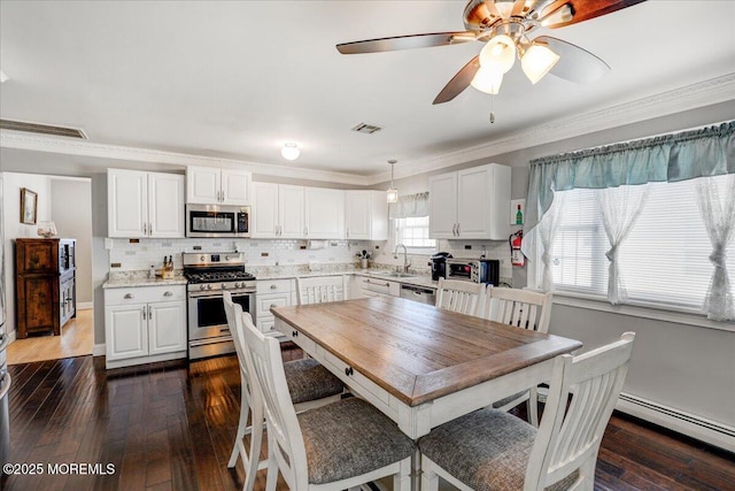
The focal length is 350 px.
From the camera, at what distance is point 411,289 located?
399 centimetres

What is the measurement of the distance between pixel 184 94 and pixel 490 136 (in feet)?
9.15

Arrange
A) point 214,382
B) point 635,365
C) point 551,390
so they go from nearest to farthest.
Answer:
point 551,390
point 635,365
point 214,382

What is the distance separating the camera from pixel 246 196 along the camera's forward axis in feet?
14.5

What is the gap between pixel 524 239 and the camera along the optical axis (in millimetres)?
3348

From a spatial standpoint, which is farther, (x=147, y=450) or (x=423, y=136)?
(x=423, y=136)

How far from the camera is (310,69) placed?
217 cm

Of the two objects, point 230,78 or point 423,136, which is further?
point 423,136

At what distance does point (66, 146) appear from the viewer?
12.2 feet

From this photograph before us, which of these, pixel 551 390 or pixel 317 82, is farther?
pixel 317 82

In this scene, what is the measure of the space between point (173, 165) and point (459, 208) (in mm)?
3453

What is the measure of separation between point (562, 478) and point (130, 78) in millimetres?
3122

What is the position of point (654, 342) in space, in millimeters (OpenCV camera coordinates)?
(2142, 721, 2588)

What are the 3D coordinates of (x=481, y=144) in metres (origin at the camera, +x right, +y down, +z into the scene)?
(1.24, -1.10, 3.77)

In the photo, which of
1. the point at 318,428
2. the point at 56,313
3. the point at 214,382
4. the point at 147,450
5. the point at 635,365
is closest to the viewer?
the point at 318,428

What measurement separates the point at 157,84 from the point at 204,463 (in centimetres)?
246

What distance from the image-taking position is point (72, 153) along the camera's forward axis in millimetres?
3766

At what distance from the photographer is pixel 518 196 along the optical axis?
349 centimetres

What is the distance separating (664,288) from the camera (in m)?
2.57

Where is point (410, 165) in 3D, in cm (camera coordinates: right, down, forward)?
(59, -111, 476)

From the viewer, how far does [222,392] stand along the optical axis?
10.1ft

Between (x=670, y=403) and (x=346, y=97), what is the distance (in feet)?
10.6

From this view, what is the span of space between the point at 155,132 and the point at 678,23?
3982mm
